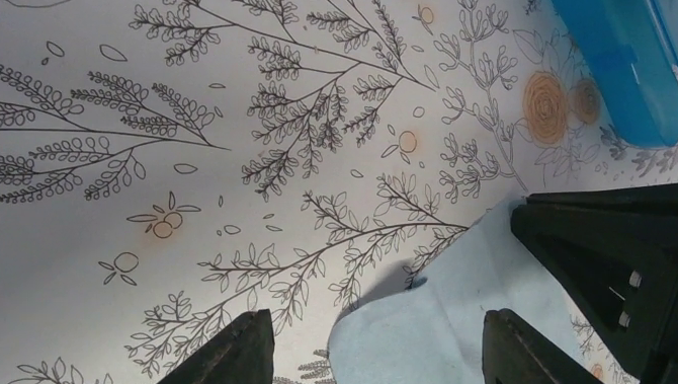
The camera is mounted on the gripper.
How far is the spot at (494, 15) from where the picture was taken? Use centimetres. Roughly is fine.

20

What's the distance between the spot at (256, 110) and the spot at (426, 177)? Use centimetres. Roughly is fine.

8

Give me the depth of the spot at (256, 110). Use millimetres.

145

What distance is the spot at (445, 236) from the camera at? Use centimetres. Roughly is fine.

19

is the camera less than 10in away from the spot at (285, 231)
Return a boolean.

true

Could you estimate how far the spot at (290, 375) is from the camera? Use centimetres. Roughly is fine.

15

